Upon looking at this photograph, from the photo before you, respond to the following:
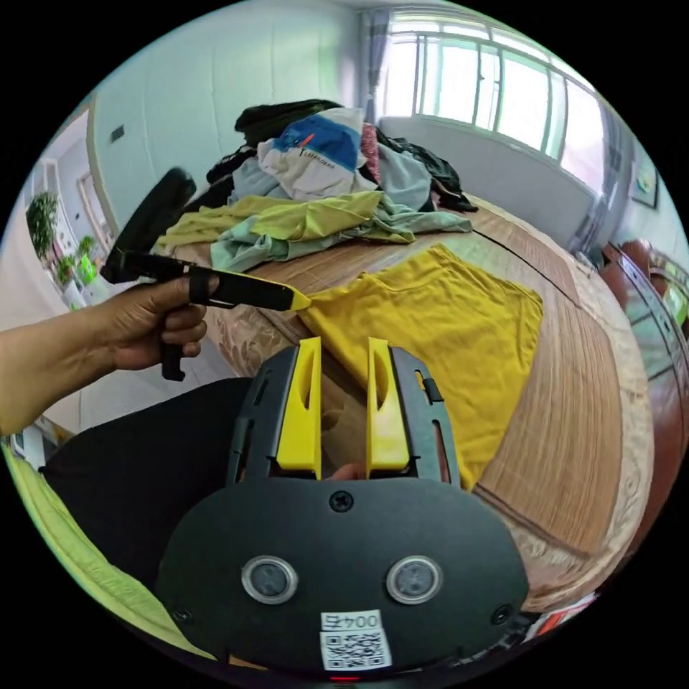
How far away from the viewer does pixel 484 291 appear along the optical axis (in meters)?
0.374

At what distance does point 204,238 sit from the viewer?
47.7 centimetres

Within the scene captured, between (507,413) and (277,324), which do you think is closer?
(507,413)

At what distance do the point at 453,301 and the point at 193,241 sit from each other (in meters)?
0.755

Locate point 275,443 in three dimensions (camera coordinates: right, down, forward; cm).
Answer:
(-2.5, 3.3, 6.5)

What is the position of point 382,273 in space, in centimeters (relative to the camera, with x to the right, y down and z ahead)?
(6.8, -13.7, 34.2)

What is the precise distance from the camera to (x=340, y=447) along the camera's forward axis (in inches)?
9.41

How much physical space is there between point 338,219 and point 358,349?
33.5 centimetres

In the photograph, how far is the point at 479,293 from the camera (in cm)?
36.4

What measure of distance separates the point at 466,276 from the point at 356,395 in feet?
1.244

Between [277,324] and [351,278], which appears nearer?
[277,324]

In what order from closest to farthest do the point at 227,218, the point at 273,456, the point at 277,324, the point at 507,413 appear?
1. the point at 273,456
2. the point at 507,413
3. the point at 277,324
4. the point at 227,218

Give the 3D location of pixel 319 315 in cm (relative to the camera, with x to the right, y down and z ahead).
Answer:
(-3.8, -5.1, 29.3)

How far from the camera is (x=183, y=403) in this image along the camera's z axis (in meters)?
0.196

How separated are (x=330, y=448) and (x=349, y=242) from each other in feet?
1.539

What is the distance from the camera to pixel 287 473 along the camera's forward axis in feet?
0.197

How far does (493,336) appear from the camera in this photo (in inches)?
11.60

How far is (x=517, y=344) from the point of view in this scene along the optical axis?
0.283 meters

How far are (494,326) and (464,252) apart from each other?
0.329m

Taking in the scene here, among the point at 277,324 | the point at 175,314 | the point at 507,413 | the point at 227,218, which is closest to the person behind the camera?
the point at 175,314

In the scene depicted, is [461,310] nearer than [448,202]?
Yes

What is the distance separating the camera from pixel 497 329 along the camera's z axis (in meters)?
0.303

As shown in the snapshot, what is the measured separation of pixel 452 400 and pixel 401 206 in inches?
21.31
